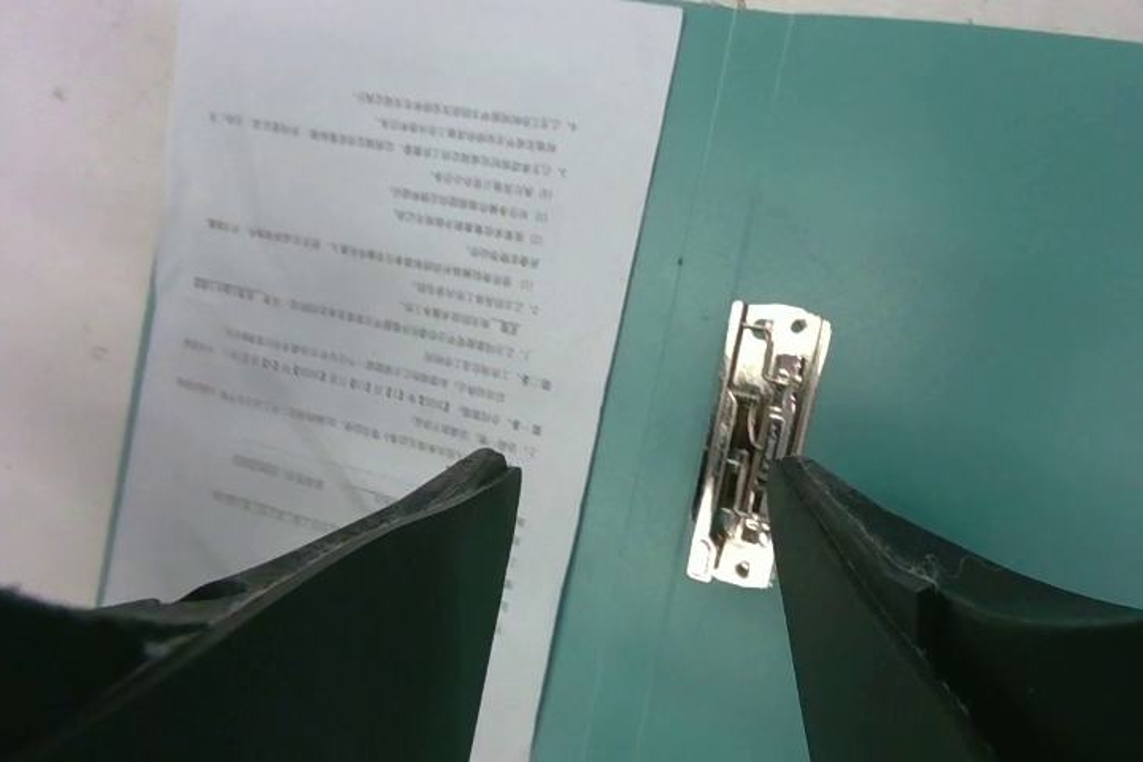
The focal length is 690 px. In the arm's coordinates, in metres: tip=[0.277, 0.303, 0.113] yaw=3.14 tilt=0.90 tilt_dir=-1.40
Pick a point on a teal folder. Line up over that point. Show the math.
Teal folder: pixel (1034, 202)
Going straight down, the gripper lands at: (703, 432)
Gap right in the image ≈ 0.112 m
Gap up in the image ≈ 0.078 m
Image right, in the arm's axes = (cos(yaw), sin(yaw)) = (cos(3.14), sin(3.14)) = (-1.000, 0.002)
Image up, in the arm's axes = (-sin(yaw), cos(yaw)) = (-0.002, -1.000)
Move = gap right × image right + gap up × image up = 0.112 × (-1.000, 0.002) + 0.078 × (-0.002, -1.000) = (-0.112, -0.078) m
New position = tip + move = (0.277, 0.303) + (-0.112, -0.078) = (0.165, 0.225) m
Distance to move = √((-0.112)² + (-0.078)²) = 0.136 m
Lined up before moving (within 0.02 m)? 0.136 ≥ 0.02, so no
